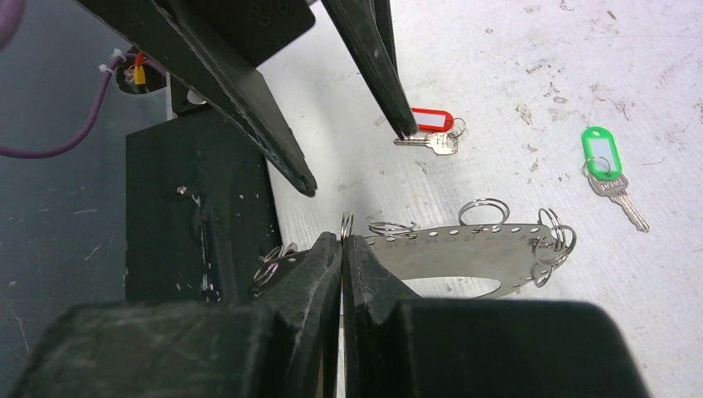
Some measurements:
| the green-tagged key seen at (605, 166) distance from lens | 27.1 centimeters. |
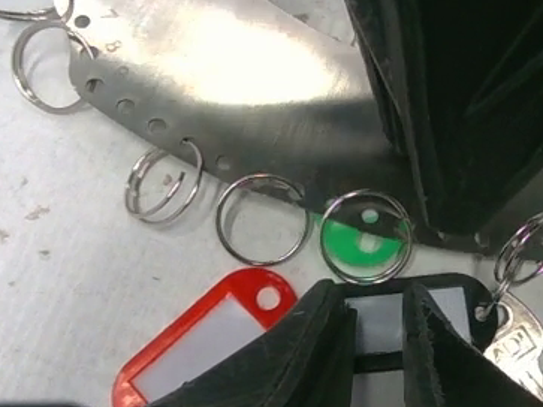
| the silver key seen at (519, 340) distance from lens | 15.2 centimeters. |
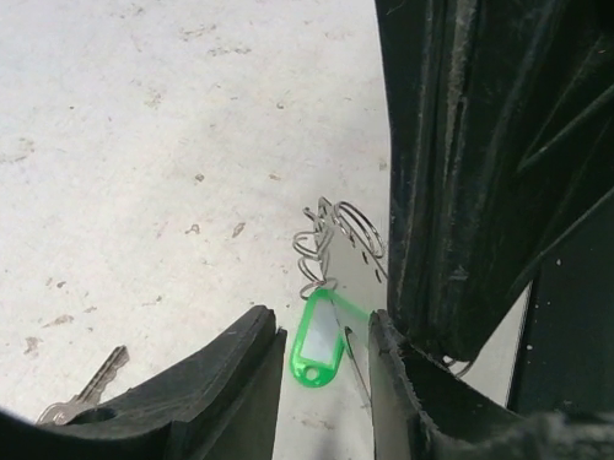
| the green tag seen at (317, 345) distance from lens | 25.0 centimeters. |
